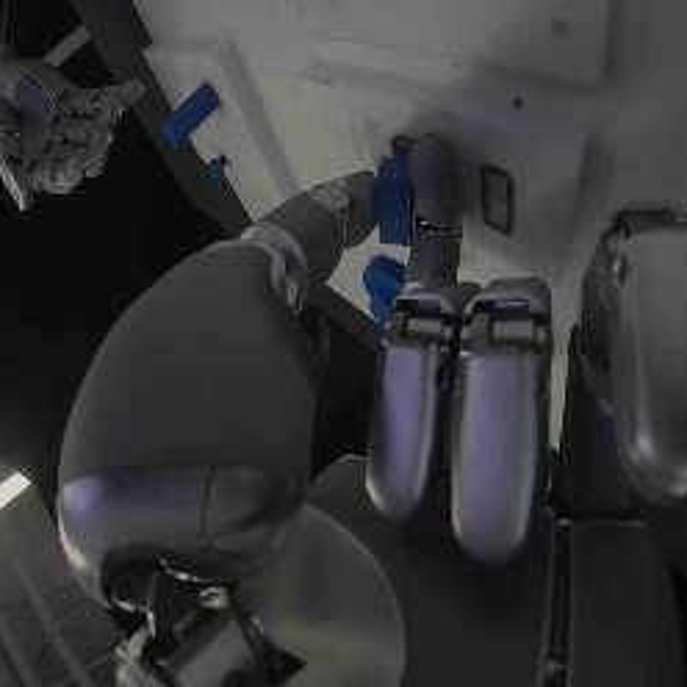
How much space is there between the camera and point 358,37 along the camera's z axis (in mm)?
103

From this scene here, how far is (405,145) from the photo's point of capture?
0.126 m

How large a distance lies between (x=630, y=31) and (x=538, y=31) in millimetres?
21

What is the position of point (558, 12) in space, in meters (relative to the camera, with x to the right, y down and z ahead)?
(0.046, -0.054, 0.058)

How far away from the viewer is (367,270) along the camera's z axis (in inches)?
9.37

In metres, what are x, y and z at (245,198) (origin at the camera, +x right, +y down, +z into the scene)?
(-0.101, -0.116, 0.363)

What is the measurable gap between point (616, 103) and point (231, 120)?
0.213m

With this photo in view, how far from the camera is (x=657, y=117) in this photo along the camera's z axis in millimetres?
62

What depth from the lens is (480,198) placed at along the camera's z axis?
0.117 metres

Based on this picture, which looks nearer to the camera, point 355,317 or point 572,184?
point 572,184

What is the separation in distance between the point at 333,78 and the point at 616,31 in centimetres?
10.2

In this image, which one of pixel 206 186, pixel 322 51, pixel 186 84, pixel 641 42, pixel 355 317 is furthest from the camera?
pixel 206 186

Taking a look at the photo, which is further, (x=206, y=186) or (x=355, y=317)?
(x=206, y=186)

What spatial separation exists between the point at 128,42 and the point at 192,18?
242mm

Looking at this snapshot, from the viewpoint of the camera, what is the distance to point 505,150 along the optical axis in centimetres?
9.6

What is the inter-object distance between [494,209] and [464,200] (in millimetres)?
12

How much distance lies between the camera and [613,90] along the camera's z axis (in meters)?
0.067

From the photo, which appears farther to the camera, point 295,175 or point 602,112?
point 295,175

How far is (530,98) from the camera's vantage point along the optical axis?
0.086 metres

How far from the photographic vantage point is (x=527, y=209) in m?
0.106

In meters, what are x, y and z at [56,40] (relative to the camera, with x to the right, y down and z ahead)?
(-0.937, -0.712, 0.826)

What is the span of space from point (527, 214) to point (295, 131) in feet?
0.460

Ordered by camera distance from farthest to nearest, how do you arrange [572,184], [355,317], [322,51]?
[355,317] > [322,51] > [572,184]
